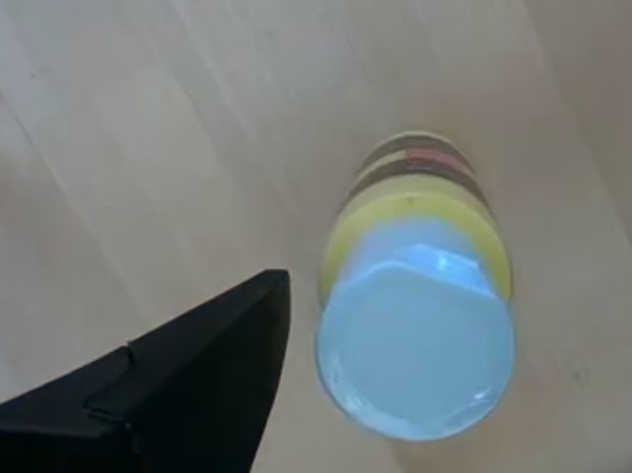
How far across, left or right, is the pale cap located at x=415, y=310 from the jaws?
0.9 cm to the left.
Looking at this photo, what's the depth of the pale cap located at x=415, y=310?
About 8.1 cm.
